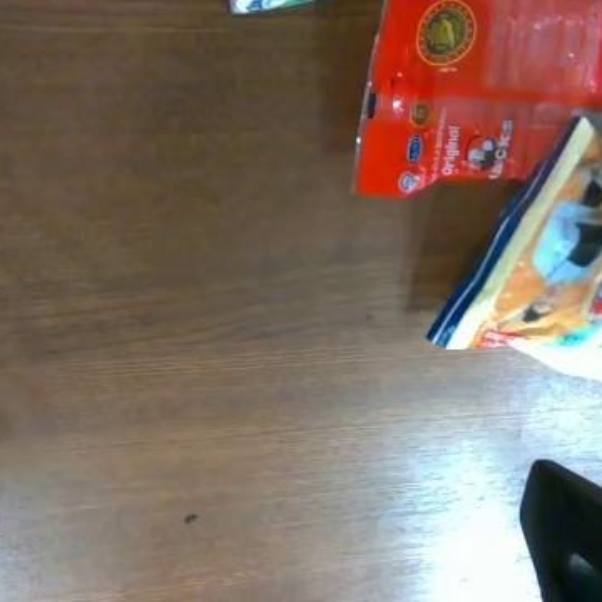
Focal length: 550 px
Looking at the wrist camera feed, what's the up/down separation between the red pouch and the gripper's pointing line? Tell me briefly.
You need 5.9 centimeters up.
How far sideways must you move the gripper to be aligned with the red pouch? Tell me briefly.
Best guess: 11.2 centimeters to the right.
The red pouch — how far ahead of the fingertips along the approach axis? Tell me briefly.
Roughly 21.6 centimeters.
